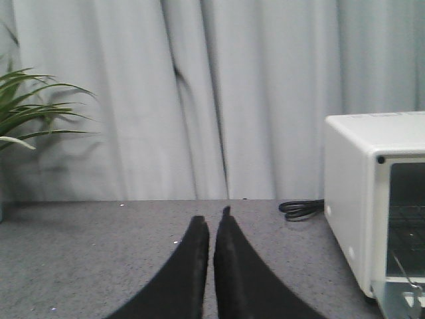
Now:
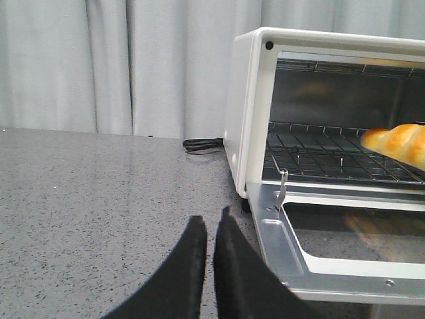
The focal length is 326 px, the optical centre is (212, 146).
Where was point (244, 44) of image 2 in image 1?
[348, 143]
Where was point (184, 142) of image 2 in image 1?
[280, 207]
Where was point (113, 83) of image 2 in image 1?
[207, 154]
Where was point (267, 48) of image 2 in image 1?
[379, 162]
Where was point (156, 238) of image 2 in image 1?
out of view
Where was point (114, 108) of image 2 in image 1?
[210, 176]
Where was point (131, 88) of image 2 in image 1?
[223, 157]
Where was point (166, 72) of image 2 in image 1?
[255, 139]
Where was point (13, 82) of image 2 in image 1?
[124, 162]
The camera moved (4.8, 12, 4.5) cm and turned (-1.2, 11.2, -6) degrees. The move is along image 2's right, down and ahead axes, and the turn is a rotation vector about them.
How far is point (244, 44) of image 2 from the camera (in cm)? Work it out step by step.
In image 1: (348, 143)
Lens distortion: small
Corrected for the turn = (348, 143) rotated by (1.2, -11.2, 6) degrees = (278, 147)
Shift in y = 147 - 44 = 103 px
Pixels from centre = 147 - 146 = 1 px
Depth = (focal length * move down - pixels from centre * move ahead) / shift = (326 * 12 - 1 * 4.5) / 103 = (3912 - 4.5) / 103 = 3907.5 / 103 = 37.9 cm
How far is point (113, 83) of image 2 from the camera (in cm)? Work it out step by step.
In image 1: (207, 154)
Lens distortion: small
Corrected for the turn = (207, 154) rotated by (1.2, -11.2, 6) degrees = (142, 143)
Shift in y = 143 - 83 = 60 px
Pixels from centre = 143 - 146 = -3 px
Depth = (focal length * move down - pixels from centre * move ahead) / shift = (326 * 12 - (-3) * 4.5) / 60 = (3912 - (-13.5)) / 60 = 3925.5 / 60 = 65.4 cm
